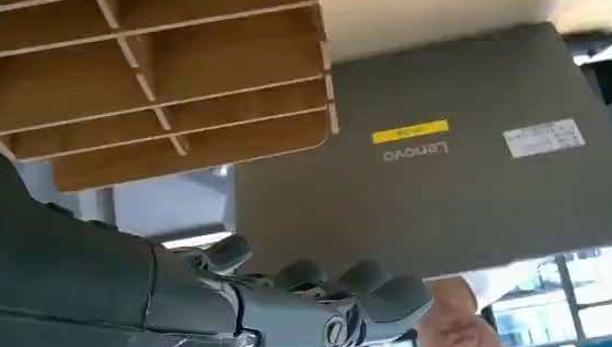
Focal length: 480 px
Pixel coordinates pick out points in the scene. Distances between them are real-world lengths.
how far pixel (468,79) from pixel (399,206) Answer: 6.3 inches
Depth check: is pixel (235,67) in front of pixel (0,37) from the camera's point of view? Answer: No
What depth does the camera see pixel (399,206) at? Answer: 17.0 inches
which one is more distant pixel (366,69) or pixel (577,192) Answer: Pixel (366,69)
